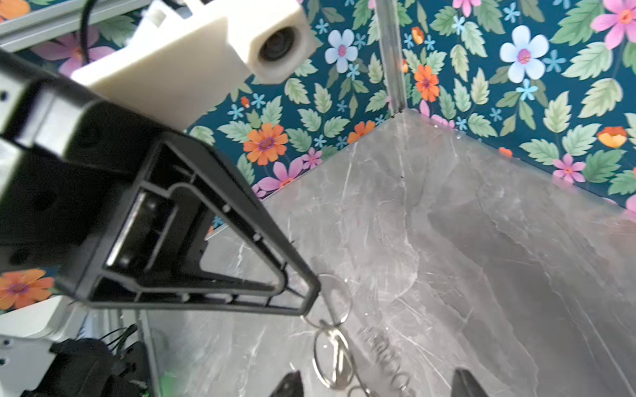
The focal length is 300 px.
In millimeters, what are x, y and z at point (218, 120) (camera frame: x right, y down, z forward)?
(-197, -150, 686)

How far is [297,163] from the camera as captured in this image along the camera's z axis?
2.673 ft

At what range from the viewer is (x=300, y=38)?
14.1 cm

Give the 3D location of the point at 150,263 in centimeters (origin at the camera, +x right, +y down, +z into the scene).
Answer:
(-6.1, 2.3, 12.7)

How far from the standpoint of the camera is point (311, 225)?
0.62 m

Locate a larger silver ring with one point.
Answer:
[337, 298]

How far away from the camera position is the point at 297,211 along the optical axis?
2.165 ft

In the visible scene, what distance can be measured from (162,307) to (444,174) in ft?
1.89

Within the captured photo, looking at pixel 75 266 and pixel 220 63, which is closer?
pixel 75 266

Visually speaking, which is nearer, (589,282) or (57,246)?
(57,246)

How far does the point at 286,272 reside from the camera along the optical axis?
126 mm

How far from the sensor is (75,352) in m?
0.41

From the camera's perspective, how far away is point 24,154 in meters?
0.10

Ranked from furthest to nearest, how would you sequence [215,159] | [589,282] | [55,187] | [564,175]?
[564,175]
[589,282]
[215,159]
[55,187]

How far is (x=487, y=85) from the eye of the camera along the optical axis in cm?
56.8

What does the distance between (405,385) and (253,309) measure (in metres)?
0.33

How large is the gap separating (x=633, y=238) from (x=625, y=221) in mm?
32

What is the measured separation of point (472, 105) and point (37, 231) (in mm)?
696
